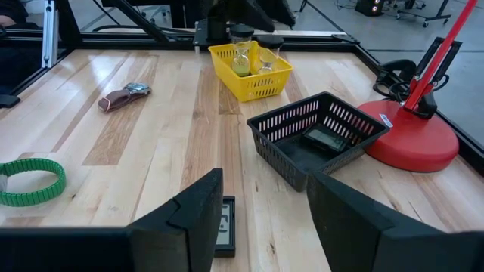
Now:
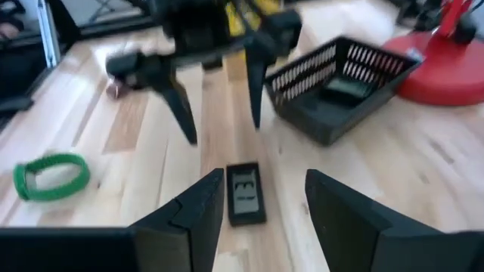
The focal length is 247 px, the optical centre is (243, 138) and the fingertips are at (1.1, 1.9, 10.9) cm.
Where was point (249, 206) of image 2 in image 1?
[221, 238]
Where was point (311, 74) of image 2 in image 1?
[295, 122]
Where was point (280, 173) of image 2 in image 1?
[254, 210]
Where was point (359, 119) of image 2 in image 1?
[332, 170]
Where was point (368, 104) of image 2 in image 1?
[342, 158]
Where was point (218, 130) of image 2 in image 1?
[201, 160]
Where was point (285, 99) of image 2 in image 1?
[268, 140]
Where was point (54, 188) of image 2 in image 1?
[25, 193]
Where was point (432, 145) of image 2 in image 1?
[391, 202]
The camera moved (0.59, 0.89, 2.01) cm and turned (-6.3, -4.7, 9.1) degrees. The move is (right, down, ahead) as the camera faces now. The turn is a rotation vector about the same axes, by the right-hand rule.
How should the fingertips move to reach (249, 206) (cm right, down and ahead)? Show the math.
In image 1: (221, 238)
Lens distortion: small
With the camera's turn undone = (221, 238) rotated by (6.3, 4.7, -9.1) degrees = (255, 208)
Parallax in x = 255 − 249 = 6 px, too small to triangulate
Depth by eye ≈ 22.9 cm
Right of the camera = (x − centre x) × depth / focal length = (249 − 243) × 22.9 / 247 = 0.6 cm
Down from the camera = (y − centre y) × depth / focal length = (206 − 138) × 22.9 / 247 = 6.3 cm
Offset = (right, down, depth) − fingertips = (0.6, 6.3, 22.9) − (1.1, 1.9, 10.9) = (-0.5, 4.4, 12.0) cm
Would the fingertips close on that exact spot? no
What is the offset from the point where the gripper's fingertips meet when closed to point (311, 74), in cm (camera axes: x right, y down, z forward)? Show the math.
In image 1: (295, 122)
Lens distortion: small
With the camera's turn undone = (295, 122) rotated by (6.3, 4.7, -9.1) degrees = (312, 84)
Parallax in y = 84 − 74 = 10 px
Pixels from centre = 84 − 138 = -54 px
Depth = (focal length × move down − pixels from centre × move ahead) / parallax = (247 × 0.89 − (-54) × 2.01) / 10 = (219.83 − (-108.54)) / 10 = 328.37 / 10 = 32.8 cm
Right of the camera = (x − centre x) × depth / focal length = (311 − 243) × 32.8 / 247 = 9.0 cm
Down from the camera = (y − centre y) × depth / focal length = (74 − 138) × 32.8 / 247 = -8.5 cm
Offset = (right, down, depth) − fingertips = (9.0, -8.5, 32.8) − (1.1, 1.9, 10.9) = (7.9, -10.4, 21.9) cm
Would the fingertips close on that exact spot? no
